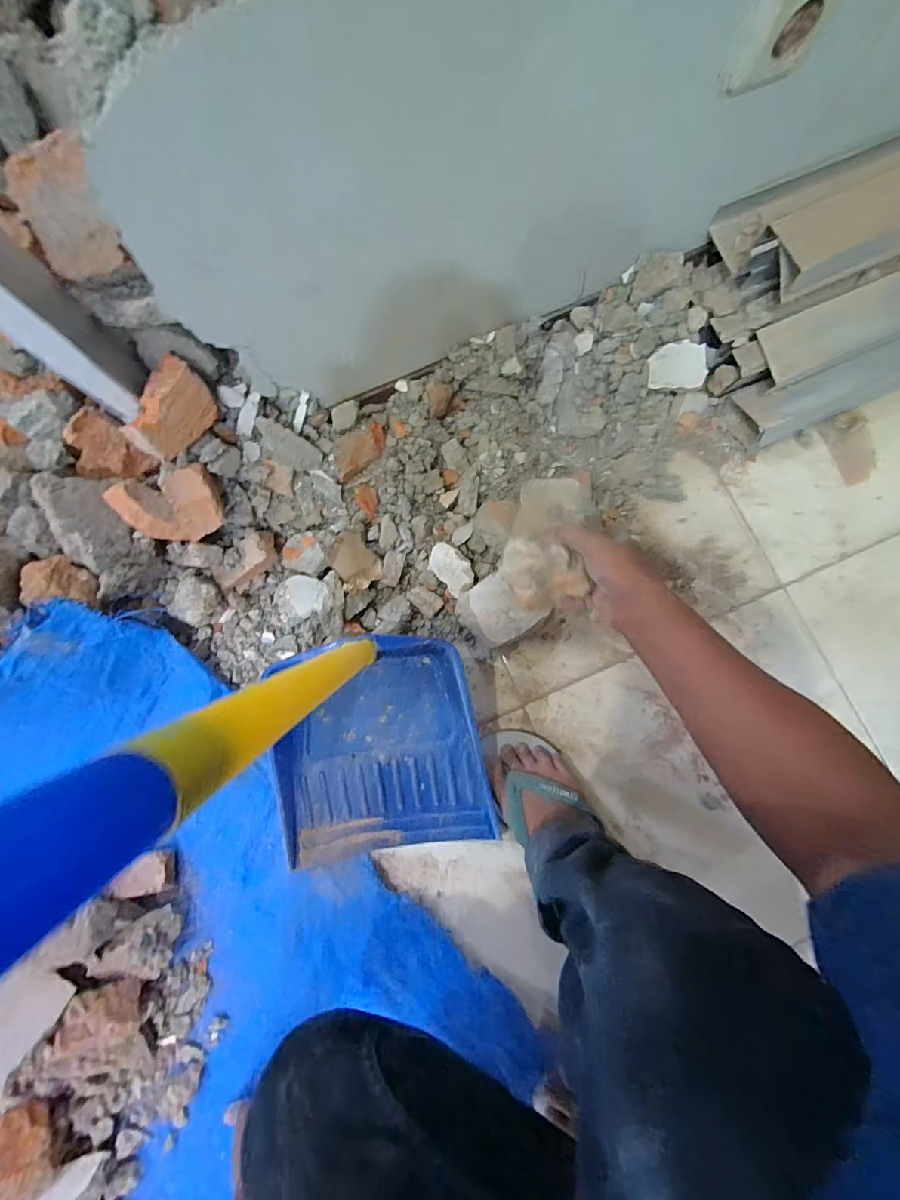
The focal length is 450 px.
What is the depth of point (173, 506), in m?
0.508
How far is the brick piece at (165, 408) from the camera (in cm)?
49.4
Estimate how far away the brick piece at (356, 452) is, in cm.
60.5
